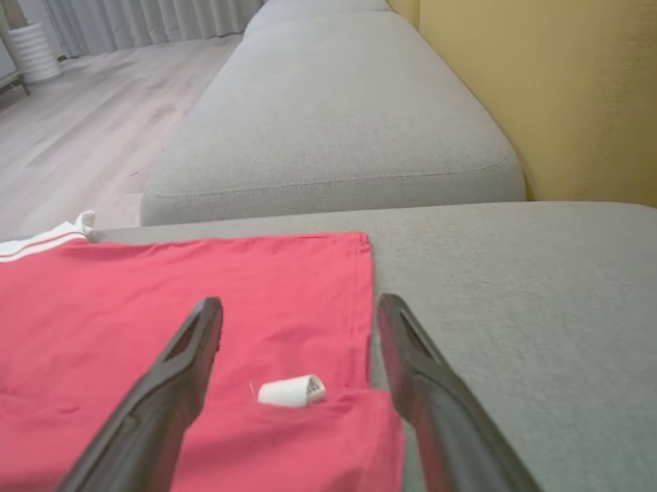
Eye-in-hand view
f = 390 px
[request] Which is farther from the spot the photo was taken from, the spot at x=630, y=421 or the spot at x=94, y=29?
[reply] The spot at x=94, y=29
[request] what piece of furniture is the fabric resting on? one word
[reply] Sofa
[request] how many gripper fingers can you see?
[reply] Two fingers
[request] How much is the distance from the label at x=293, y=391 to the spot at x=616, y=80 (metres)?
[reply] Roughly 0.470 m
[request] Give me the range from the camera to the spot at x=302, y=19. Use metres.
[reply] Roughly 1.319 m
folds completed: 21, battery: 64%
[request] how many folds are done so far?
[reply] 21 folds have been completed.
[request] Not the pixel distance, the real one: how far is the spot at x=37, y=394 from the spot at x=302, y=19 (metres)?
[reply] Roughly 1.383 m
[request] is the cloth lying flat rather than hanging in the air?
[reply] Yes, it's spread out on the surface below the gripper.
